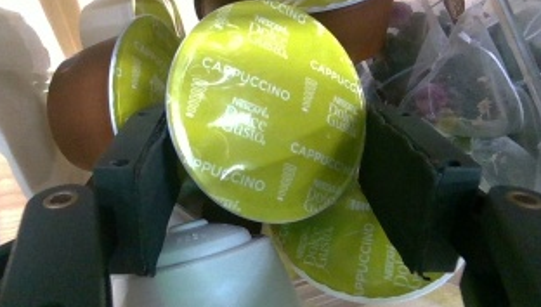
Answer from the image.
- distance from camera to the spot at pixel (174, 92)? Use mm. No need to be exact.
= 73
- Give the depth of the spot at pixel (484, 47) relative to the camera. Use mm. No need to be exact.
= 137
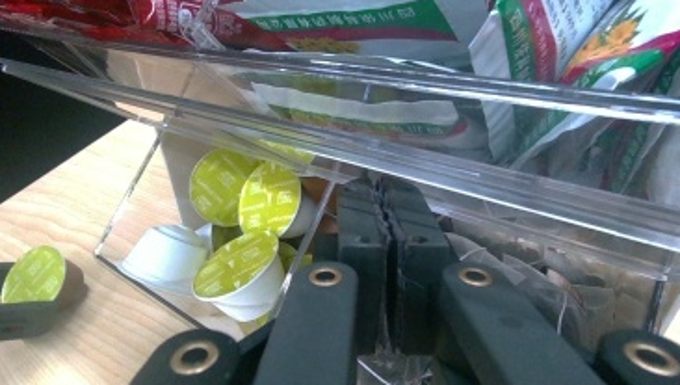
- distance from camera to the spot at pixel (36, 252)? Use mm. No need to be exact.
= 302
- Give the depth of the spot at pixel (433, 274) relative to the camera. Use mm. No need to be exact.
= 79
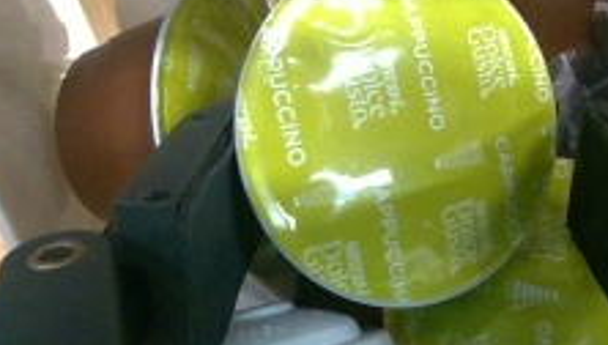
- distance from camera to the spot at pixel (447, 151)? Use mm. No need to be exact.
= 76
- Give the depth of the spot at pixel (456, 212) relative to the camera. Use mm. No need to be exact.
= 79
